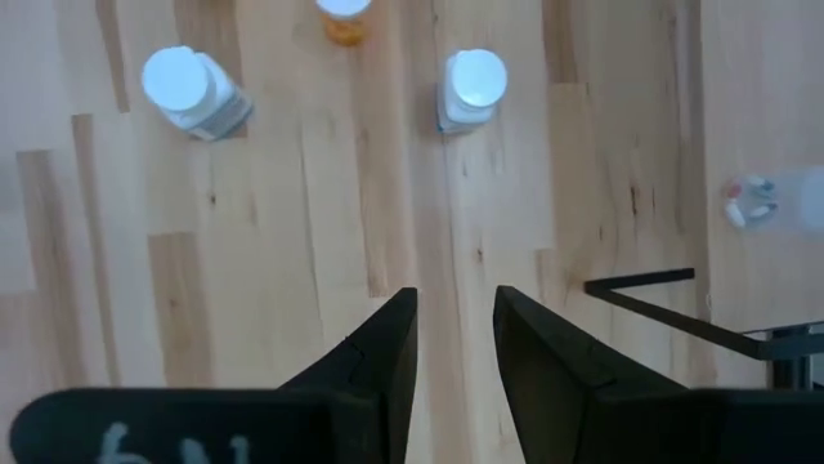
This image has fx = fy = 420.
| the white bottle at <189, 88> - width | 0.05 m |
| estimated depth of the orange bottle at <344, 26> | 0.31 m |
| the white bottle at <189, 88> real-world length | 0.08 m |
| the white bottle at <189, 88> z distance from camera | 0.26 m |
